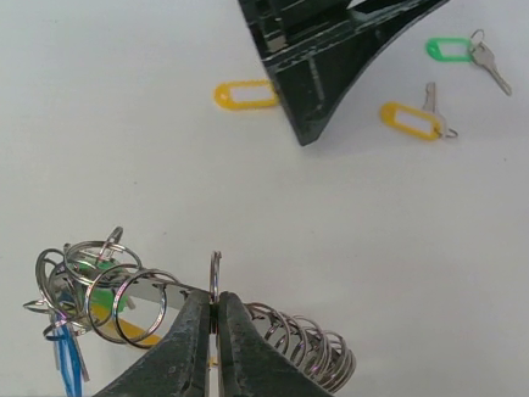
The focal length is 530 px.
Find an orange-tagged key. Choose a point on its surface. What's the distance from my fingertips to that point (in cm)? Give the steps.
Where the fingertips would meet: at (213, 303), depth ~ 14.9 cm
Orange-tagged key: at (429, 132), depth ~ 39.6 cm
Ahead = object depth - fingertip depth = 39.6 - 14.9 = 24.7 cm
Right of the fingertips ~ 16.0 cm
Down from the fingertips ~ -10.1 cm
Total distance = sqrt(ahead**2 + right**2 + down**2) = sqrt(24.7**2 + 16.0**2 + (-10.1)**2) = 31.1 cm
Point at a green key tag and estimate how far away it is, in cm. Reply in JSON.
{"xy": [436, 42], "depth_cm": 44.0}
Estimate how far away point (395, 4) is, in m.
0.260
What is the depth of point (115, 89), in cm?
34.6
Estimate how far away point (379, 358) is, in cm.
31.3
